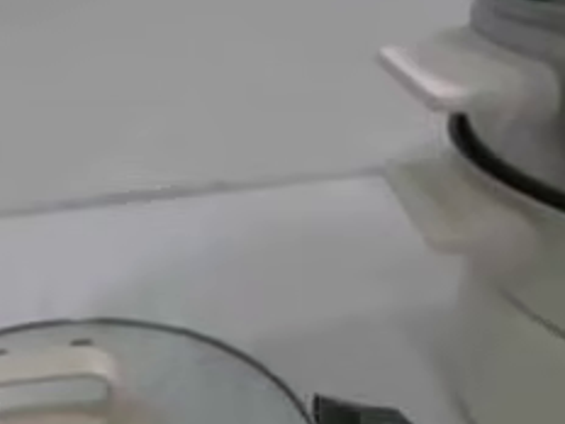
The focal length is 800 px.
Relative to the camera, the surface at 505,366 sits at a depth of 0.38 m.
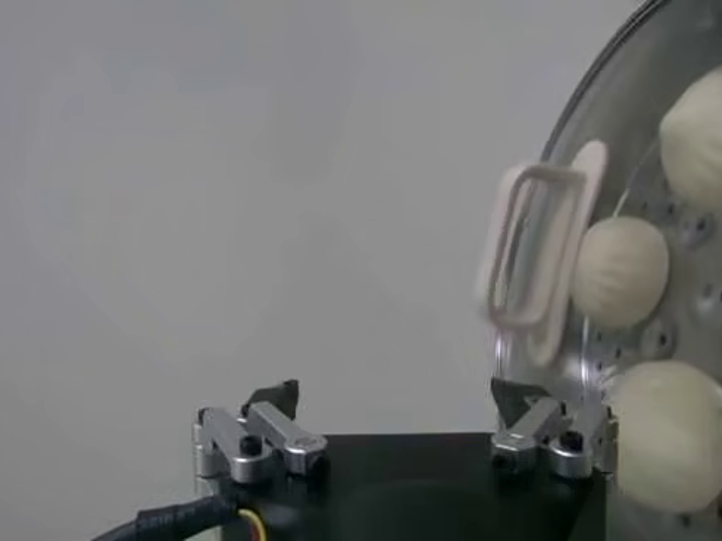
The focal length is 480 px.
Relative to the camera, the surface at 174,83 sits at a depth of 0.56 m.
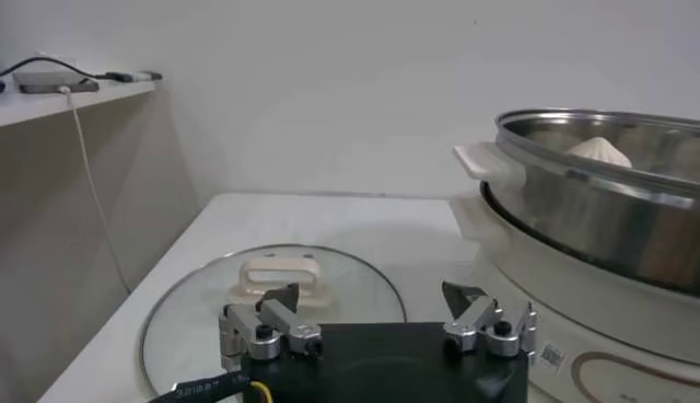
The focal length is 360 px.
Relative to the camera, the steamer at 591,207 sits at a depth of 0.25 m.
